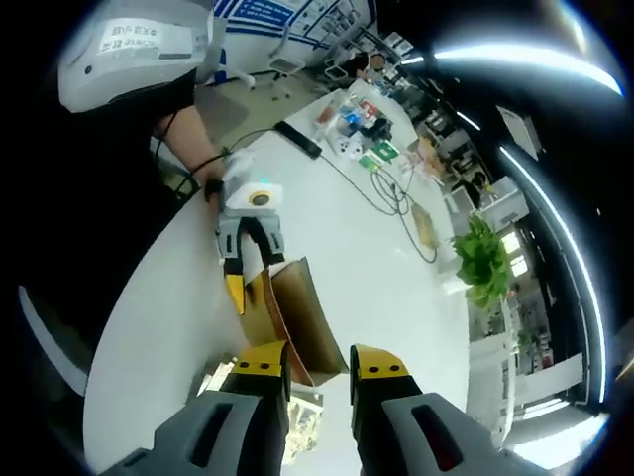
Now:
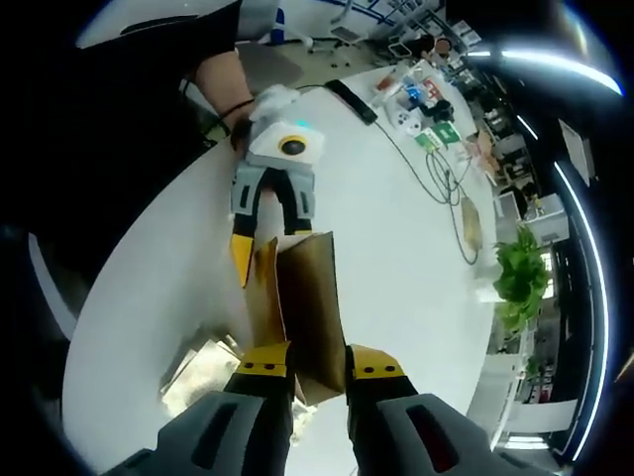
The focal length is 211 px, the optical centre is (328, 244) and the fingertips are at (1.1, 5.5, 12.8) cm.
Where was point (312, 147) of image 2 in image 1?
[274, 197]
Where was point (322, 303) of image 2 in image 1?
[311, 316]
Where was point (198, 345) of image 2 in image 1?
[212, 369]
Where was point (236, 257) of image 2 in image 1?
[232, 292]
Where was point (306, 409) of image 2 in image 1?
[315, 410]
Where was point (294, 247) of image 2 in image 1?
[276, 275]
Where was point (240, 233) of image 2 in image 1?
[232, 273]
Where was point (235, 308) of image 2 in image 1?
[237, 333]
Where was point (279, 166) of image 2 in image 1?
[251, 214]
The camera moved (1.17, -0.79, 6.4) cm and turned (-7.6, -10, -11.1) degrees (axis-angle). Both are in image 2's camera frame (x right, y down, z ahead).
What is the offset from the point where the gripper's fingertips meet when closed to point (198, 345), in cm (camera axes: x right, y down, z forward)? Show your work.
In image 1: (212, 369)
Lens distortion: too large to triangulate
Estimated depth ≈ 18.6 cm
Right of the camera ≈ -14.8 cm
Down from the camera ≈ 11.6 cm
Offset = (right, down, depth) − fingertips = (-14.8, 11.6, 18.6) − (1.1, 5.5, 12.8) = (-15.9, 6.1, 5.8) cm
Between the fingers? no
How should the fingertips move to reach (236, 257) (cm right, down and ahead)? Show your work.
In image 1: (232, 292)
Lens distortion: too large to triangulate
Estimated depth ≈ 17.8 cm
Right of the camera ≈ -8.3 cm
Down from the camera ≈ 1.2 cm
Offset = (right, down, depth) − fingertips = (-8.3, 1.2, 17.8) − (1.1, 5.5, 12.8) = (-9.4, -4.3, 5.0) cm
Between the fingers? no
